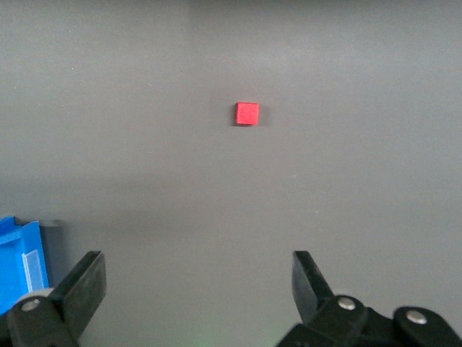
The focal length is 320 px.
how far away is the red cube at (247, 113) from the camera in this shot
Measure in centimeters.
56.6 centimeters.
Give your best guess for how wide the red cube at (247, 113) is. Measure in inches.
1.6 inches.
